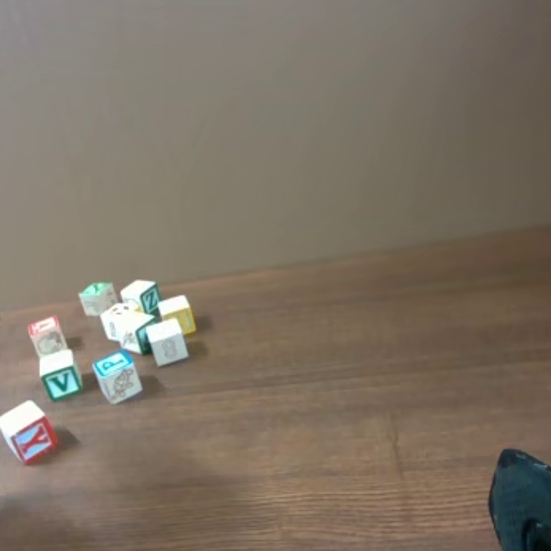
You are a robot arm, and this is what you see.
Operator: If someone blew on the pale wooden cube near 23,423 from the side facing away from the middle of the photo, which way would it drift in the image, left or right?
Robot: right
Operator: To approach the blue-edged cube near 59,370 from its side facing away from the gripper, should you come in from the left or right, in the camera's view?
Robot: left
